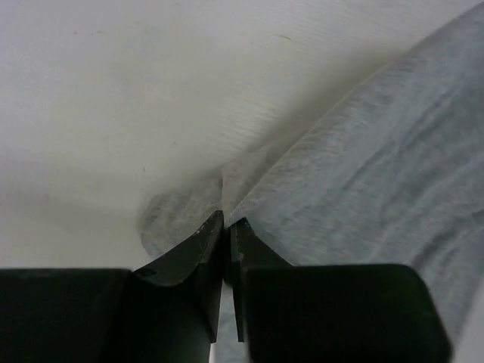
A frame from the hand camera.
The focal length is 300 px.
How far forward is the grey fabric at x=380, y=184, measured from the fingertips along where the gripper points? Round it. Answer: 6 centimeters
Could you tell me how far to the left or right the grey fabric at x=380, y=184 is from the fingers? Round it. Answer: 12 centimeters right
